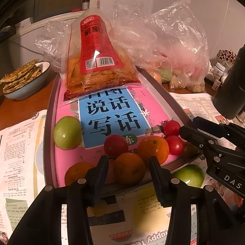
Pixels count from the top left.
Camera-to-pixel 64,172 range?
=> approximately 13.3 cm
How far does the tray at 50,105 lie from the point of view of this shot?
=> approximately 18.0 cm
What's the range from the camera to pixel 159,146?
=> approximately 12.9 cm
